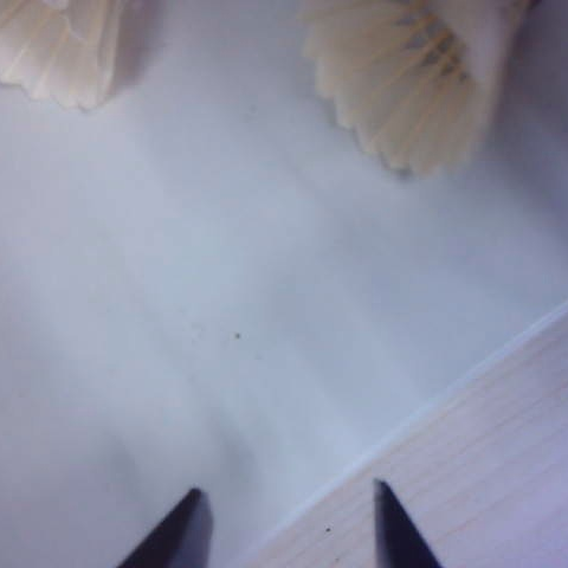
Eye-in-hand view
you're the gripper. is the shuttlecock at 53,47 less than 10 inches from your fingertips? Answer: yes
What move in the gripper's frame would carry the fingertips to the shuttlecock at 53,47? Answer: left 3.8 inches, up 2.4 inches, forward 5.8 inches
